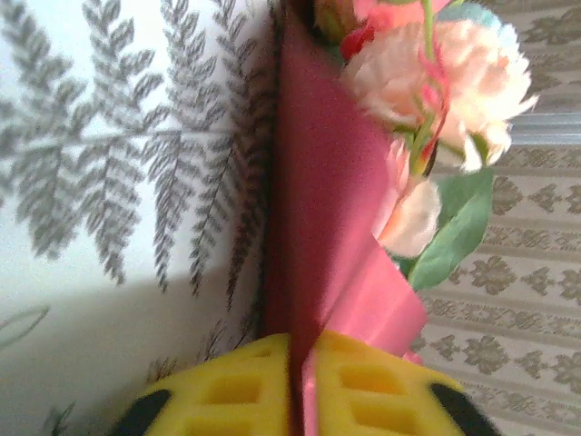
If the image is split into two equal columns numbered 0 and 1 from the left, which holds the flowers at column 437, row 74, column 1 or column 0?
column 1

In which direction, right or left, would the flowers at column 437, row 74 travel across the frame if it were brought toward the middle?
left

